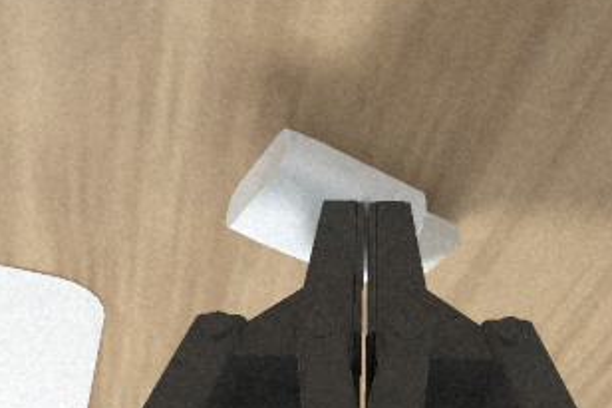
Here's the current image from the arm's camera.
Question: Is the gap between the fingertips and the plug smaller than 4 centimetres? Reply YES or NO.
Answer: YES

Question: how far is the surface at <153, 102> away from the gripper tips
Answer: roughly 4.7 centimetres

